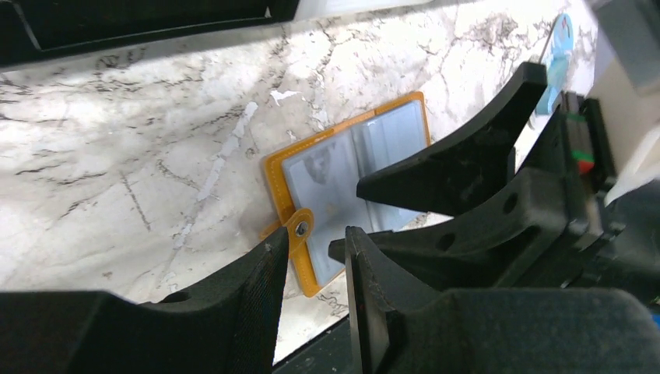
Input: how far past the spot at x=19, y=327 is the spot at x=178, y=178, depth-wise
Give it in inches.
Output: 5.6
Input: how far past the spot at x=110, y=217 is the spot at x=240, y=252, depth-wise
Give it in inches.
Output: 1.8
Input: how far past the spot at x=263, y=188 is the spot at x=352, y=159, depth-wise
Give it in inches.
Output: 1.3
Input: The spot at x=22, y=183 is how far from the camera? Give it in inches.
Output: 5.4
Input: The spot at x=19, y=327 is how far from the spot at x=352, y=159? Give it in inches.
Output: 8.4
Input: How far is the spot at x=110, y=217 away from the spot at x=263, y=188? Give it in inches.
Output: 3.2
